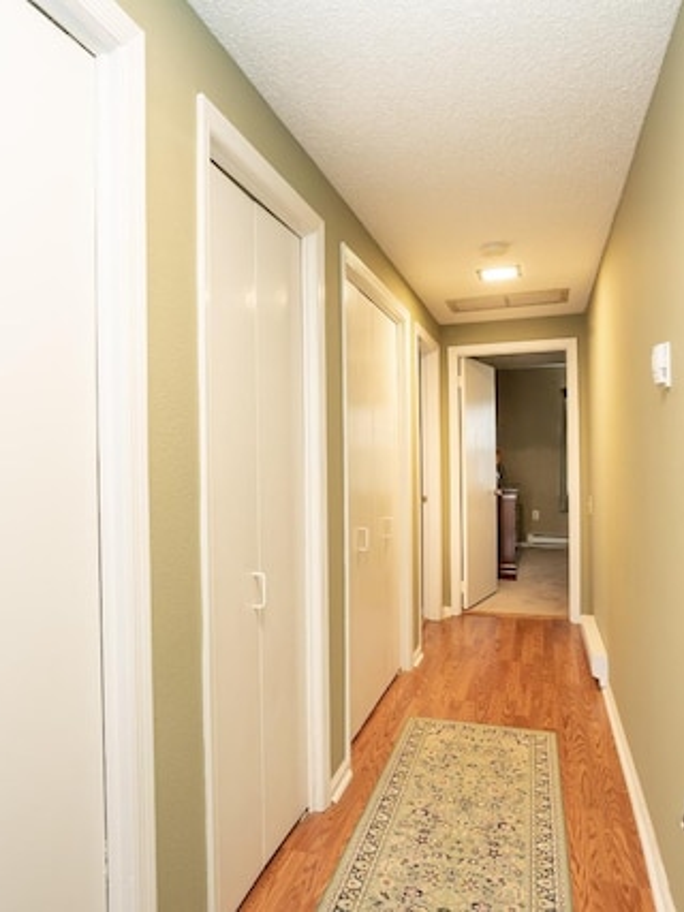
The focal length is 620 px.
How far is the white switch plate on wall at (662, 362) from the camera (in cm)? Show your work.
Endpoints: (660, 342), (662, 388)
Actual size ≈ 13.5 cm
Size in pixels = √((662 − 660)² + (388 − 342)²) = 46 px
Distance = focal length × actual size ÷ size in pixels = 620 × 13.5 ÷ 46 = 182.0 cm
